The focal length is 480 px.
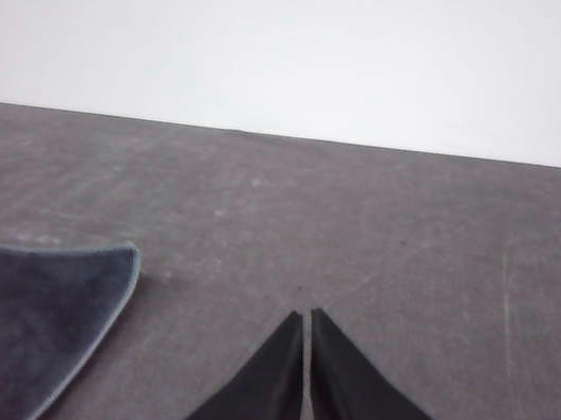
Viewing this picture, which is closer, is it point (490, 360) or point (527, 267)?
point (490, 360)

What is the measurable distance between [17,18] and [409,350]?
29.12 inches

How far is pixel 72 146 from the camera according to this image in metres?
0.646

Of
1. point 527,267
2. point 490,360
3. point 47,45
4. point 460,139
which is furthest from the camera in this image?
point 47,45

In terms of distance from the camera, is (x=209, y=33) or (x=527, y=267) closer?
(x=527, y=267)

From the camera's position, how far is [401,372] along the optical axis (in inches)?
12.13

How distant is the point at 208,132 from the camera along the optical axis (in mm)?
734

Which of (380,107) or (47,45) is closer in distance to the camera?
(380,107)

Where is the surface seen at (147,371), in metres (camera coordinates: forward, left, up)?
(0.302, 0.082, -0.100)

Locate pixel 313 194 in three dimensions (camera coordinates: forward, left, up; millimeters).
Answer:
(551, -38, 18)

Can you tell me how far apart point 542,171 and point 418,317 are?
41.9 cm

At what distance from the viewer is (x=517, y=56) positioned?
624 millimetres

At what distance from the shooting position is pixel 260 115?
73.1cm

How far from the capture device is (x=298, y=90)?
2.309 ft

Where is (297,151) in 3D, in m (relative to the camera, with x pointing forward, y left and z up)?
(0.681, -0.024, 0.083)

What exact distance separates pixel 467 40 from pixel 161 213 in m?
0.453

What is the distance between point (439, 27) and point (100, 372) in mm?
570

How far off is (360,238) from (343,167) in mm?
192

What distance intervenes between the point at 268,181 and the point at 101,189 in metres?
0.185

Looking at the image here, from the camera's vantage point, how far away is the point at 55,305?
1.160ft

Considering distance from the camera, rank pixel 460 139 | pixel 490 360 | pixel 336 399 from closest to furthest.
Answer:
pixel 336 399 → pixel 490 360 → pixel 460 139

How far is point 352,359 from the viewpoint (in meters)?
0.096

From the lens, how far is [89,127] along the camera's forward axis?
0.725 metres
